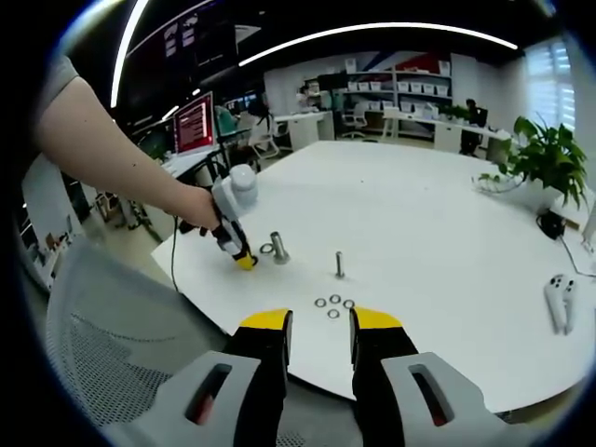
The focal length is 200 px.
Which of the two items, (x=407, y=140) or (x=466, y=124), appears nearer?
(x=466, y=124)

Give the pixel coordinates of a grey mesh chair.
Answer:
(102, 345)

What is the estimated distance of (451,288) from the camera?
27.3 centimetres

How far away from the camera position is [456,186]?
559 mm

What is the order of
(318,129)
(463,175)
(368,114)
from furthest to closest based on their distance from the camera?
(368,114)
(318,129)
(463,175)

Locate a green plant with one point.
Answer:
(545, 158)

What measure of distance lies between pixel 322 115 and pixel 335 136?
54.9 centimetres

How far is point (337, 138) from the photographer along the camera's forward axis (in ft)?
13.37

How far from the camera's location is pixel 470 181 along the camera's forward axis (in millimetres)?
589

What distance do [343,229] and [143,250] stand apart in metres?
2.58

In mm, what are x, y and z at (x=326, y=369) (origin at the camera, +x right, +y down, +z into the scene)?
(19, 196, 211)

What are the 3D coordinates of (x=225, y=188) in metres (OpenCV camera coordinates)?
(-0.132, -0.053, 0.277)

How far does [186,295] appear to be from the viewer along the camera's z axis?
1.109ft

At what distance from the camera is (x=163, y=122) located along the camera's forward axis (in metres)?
3.20

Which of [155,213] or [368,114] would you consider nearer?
[155,213]

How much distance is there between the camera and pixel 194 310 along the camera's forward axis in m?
0.32

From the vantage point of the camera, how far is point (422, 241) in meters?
0.38

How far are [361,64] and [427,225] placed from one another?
229.27 inches

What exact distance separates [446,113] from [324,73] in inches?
158.40
